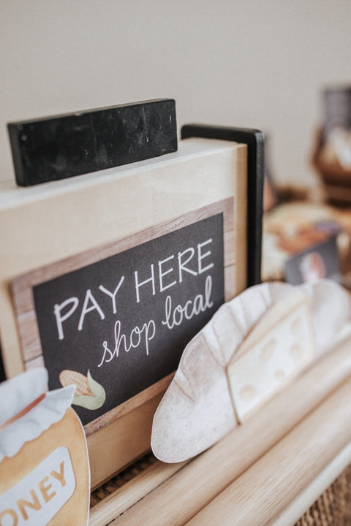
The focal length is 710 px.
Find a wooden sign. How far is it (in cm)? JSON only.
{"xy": [124, 309], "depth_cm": 43.0}
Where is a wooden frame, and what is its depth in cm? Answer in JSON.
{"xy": [96, 256], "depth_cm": 40.3}
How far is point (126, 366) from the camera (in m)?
0.44
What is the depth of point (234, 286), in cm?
50.7
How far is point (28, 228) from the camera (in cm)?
37.0
